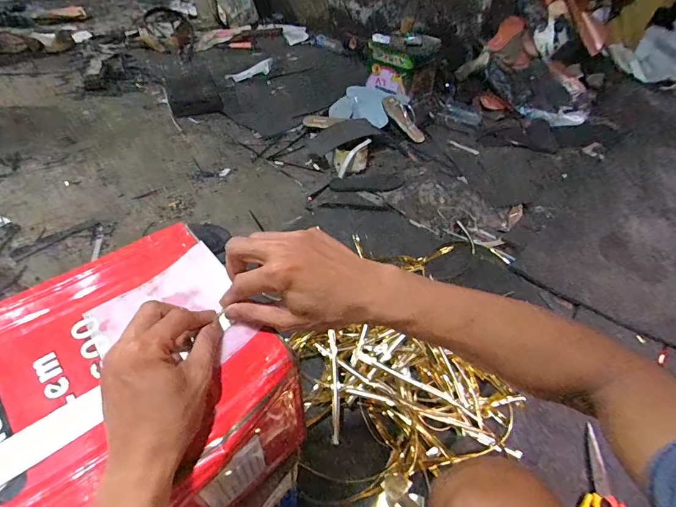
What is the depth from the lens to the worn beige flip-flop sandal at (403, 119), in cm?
153.1
